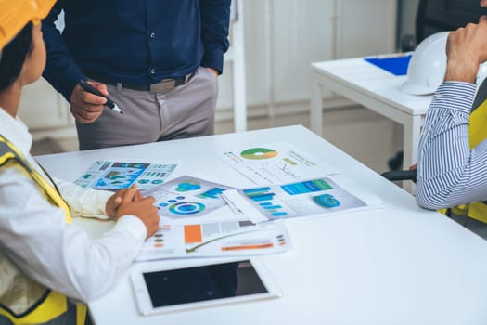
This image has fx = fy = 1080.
I'd like the real length of the printed chart document near (302, 199), please. Roughly is fine. Write numbers in words.
Thirty-two centimetres
If you measured the black pen near (99, 94) with a tape, what would you get along its longest side? Roughly is fine. Write numbers in words.
Twelve centimetres
Where along the depth axis is the blue folder on desk, counting from the camera? Roughly is fine. Write numbers in words.
Three hundred fifty-five centimetres
From where this photo was taken, how far away is the printed chart document near (302, 199)? Roughly is fine. Write numbers in words.
Two hundred thirty-one centimetres
